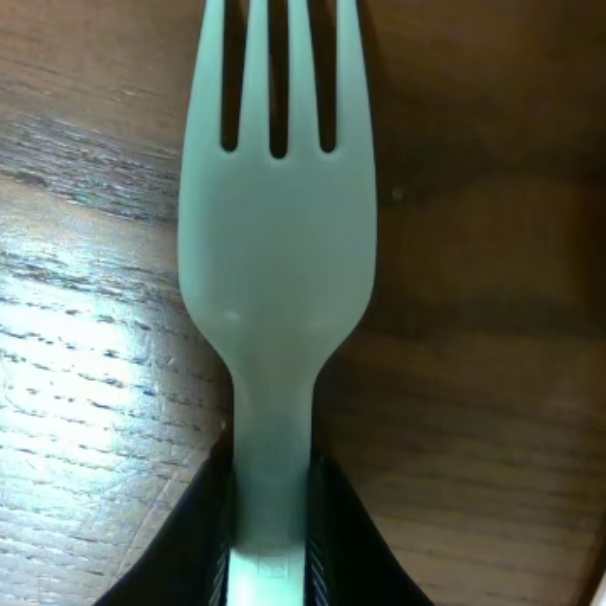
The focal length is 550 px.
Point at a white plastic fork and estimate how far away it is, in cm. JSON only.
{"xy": [276, 212], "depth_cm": 7.5}
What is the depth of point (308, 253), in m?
0.077
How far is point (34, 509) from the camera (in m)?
0.101
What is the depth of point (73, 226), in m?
0.082
